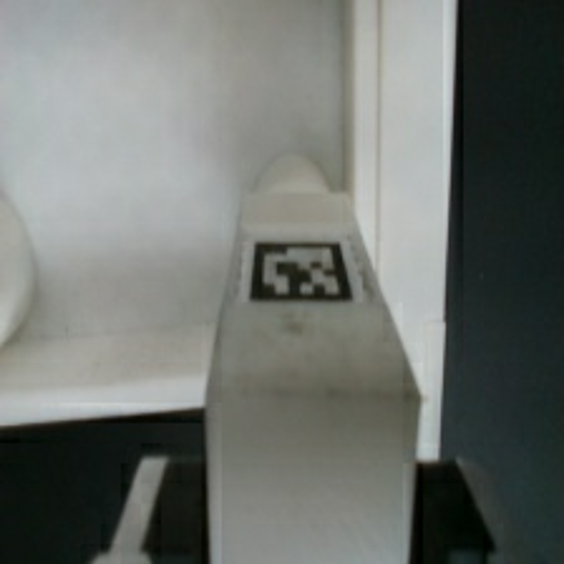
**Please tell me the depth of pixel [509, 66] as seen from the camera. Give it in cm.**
13.8

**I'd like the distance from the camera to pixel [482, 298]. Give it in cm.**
15.3

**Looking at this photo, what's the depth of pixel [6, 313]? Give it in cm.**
13.9

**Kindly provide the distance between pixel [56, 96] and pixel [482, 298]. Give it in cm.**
16.2

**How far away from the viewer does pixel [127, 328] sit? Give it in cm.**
15.6

